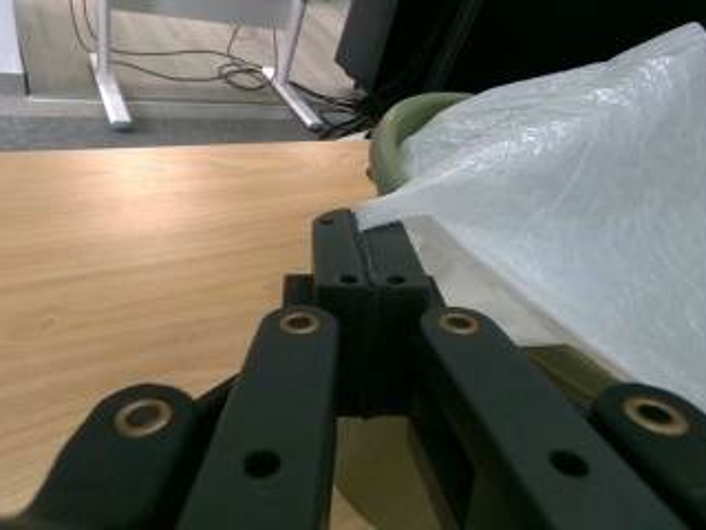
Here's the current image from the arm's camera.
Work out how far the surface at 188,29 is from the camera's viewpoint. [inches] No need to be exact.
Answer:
89 in
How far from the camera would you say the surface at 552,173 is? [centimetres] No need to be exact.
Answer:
16 cm
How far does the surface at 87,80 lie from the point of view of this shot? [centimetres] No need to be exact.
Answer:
164 cm
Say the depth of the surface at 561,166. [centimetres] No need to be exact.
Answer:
16 cm
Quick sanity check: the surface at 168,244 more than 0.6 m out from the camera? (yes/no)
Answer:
no
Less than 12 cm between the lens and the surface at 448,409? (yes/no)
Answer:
yes
